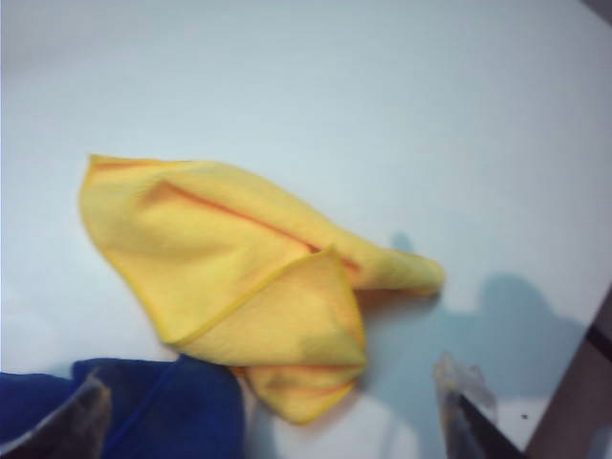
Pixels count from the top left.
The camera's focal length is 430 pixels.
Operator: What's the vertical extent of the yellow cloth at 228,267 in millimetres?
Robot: 57
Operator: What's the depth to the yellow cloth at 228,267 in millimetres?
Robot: 258
